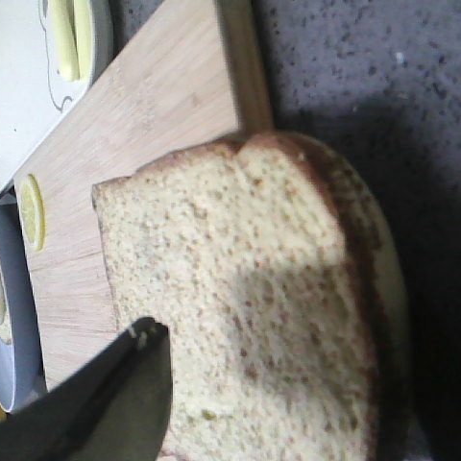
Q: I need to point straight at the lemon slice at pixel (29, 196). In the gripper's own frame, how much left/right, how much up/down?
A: To line the gripper up with the lemon slice at pixel (29, 196) in its own frame, it should move 18.8 cm left and 3.8 cm down.
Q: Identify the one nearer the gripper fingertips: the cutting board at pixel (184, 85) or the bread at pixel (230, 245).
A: Between the cutting board at pixel (184, 85) and the bread at pixel (230, 245), the end effector is closest to the bread.
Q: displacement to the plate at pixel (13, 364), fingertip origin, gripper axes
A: Your fingertips get to the plate at pixel (13, 364) if you move the hand 24.0 cm left, 20.2 cm down and 25.7 cm forward.
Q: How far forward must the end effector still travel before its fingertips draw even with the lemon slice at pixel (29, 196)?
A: The gripper's remaining advance to be level with the lemon slice at pixel (29, 196) is 24.1 cm.
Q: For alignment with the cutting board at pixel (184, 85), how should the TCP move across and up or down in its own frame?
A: To center the cutting board at pixel (184, 85) on the tool axis, the gripper moves 3.8 cm left and 5.5 cm up.
